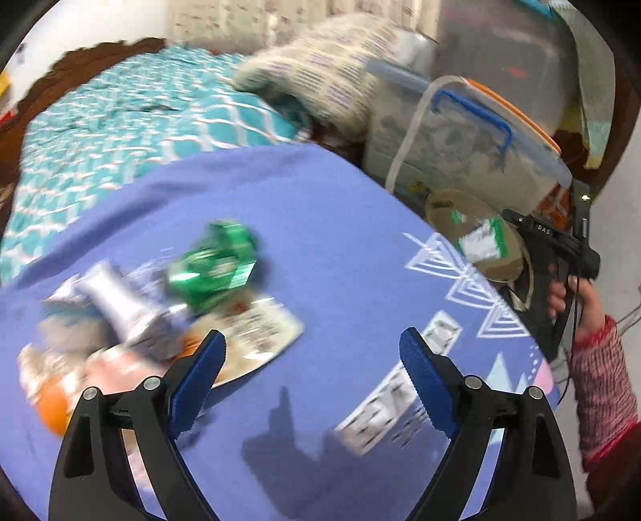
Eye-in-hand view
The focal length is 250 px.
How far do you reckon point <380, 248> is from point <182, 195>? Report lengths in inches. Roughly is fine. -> I'd say 12in.
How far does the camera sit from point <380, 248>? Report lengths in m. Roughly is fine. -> Depth: 0.30m.
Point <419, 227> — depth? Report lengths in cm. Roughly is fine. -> I'd say 33cm.
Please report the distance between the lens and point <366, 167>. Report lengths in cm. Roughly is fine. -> Depth: 56cm.
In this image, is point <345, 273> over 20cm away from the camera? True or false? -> True
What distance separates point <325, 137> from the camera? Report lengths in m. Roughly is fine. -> The depth is 0.58m.
